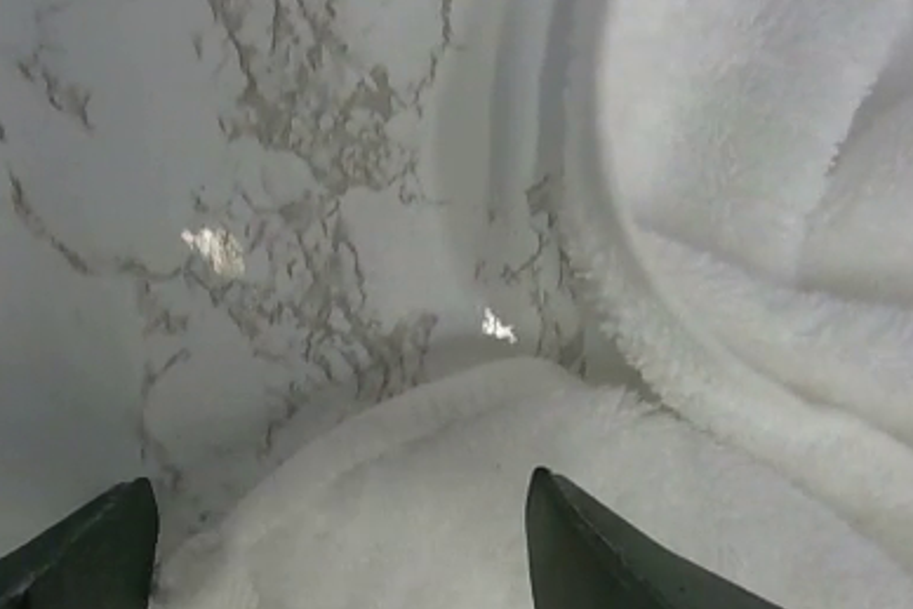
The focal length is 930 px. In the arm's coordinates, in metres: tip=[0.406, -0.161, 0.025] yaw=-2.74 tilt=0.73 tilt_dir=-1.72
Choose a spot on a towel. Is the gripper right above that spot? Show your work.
Towel: pixel (815, 135)
Spot straight below the gripper: (304, 475)
Error right in the picture ~ 0.099 m
Error up in the picture ~ 0.057 m
Picture right, in the arm's axes = (cos(yaw), sin(yaw)) = (cos(-2.74), sin(-2.74)) = (-0.920, -0.391)
Picture up, in the arm's axes = (-sin(yaw), cos(yaw)) = (0.391, -0.920)
Move = error right * picture right + error up * picture up = 0.099 * (-0.920, -0.391) + 0.057 * (0.391, -0.920) = (-0.069, -0.091) m
New position = tip + move = (0.406, -0.161) + (-0.069, -0.091) = (0.337, -0.252) m
Distance to move = sqrt((-0.069)**2 + (-0.091)**2) = 0.114 m
Lined up (within 0.02 m)? 0.114 >= 0.02, so no
